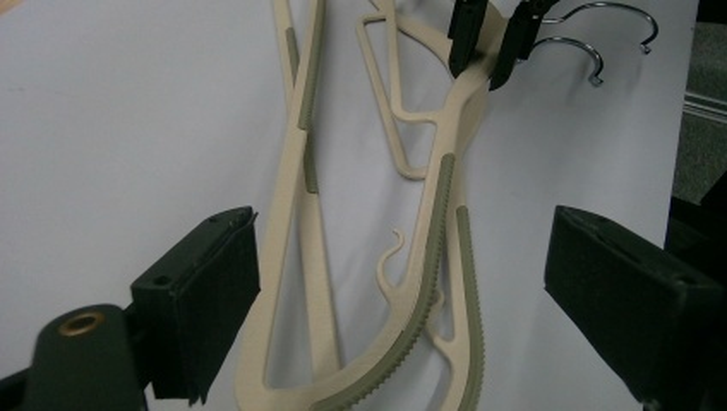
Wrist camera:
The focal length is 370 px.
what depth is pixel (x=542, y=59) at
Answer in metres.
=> About 0.247 metres.
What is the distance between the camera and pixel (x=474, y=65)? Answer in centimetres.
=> About 20.2 centimetres.
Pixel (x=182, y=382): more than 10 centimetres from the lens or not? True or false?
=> False.
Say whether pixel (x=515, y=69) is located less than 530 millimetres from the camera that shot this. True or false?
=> True.
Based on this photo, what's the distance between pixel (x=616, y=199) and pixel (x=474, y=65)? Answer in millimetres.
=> About 102 millimetres.
